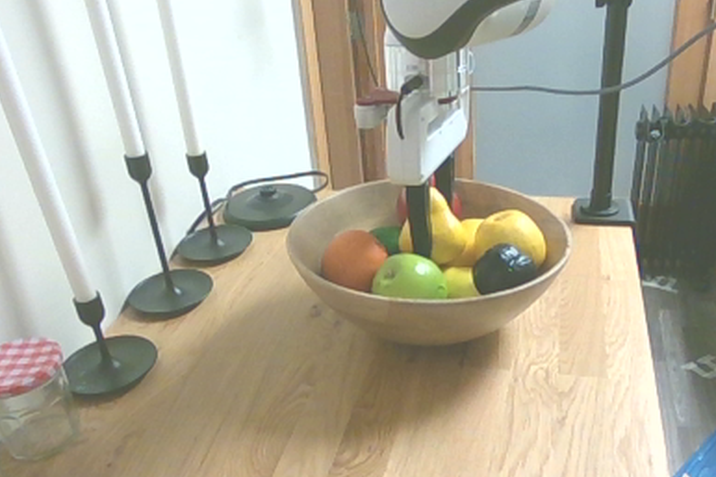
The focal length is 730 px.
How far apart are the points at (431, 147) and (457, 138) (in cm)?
10.1
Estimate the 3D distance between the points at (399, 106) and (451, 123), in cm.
13.2
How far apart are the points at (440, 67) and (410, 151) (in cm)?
9.3
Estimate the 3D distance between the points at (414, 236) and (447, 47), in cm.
24.3
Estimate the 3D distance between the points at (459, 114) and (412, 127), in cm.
15.0
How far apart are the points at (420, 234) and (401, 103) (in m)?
0.159
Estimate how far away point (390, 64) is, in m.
0.740
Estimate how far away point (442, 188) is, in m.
0.855
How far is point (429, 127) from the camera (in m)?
0.731
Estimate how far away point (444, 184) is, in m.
0.852
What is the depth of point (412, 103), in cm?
70.2
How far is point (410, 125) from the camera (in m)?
0.693
